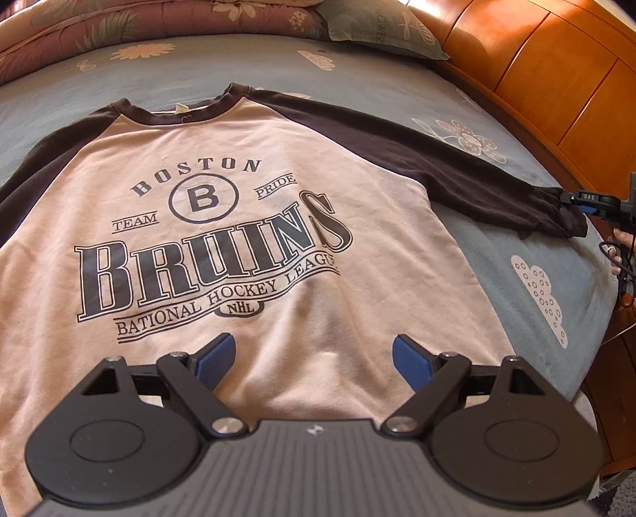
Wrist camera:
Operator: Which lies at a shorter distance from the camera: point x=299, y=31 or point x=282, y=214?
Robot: point x=282, y=214
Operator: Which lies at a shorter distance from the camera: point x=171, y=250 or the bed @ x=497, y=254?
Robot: point x=171, y=250
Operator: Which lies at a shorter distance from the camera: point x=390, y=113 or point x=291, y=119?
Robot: point x=291, y=119
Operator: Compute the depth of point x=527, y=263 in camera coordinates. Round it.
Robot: 31 centimeters
